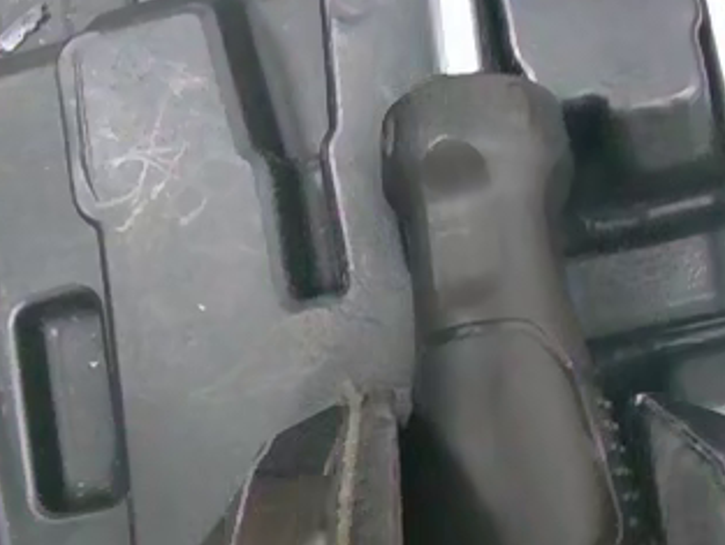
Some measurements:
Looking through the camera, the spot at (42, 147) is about 13.1 cm away.
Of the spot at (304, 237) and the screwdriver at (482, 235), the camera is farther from the spot at (304, 237).
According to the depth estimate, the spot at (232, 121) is 11.2 cm from the camera.
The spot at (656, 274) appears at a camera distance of 10.7 cm.
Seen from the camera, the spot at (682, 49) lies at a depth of 9.9 cm.
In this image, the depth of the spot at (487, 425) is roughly 7.9 cm.
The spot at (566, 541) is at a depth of 7.3 cm.
